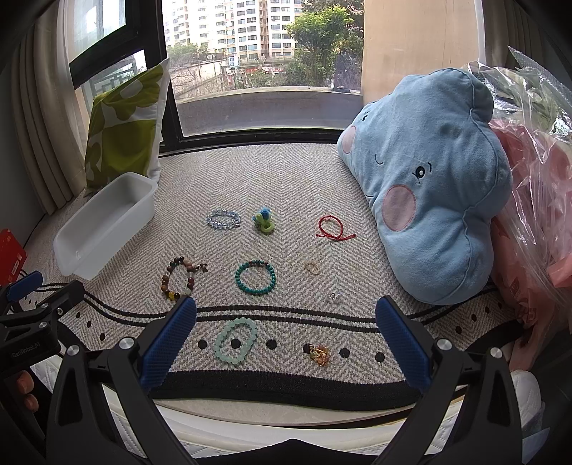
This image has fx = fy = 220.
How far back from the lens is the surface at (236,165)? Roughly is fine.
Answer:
562 mm
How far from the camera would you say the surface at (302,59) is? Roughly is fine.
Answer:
518 mm
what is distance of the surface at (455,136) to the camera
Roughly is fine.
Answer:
198 mm
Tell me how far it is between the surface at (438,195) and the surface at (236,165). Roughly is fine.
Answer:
488 mm
